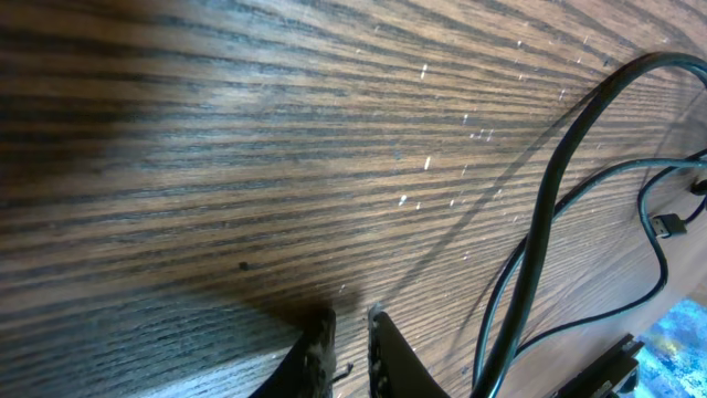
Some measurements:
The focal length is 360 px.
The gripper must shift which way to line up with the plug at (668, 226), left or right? right
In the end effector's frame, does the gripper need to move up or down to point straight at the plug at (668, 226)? down
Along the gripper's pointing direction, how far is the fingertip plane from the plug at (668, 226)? ~14.2 centimetres
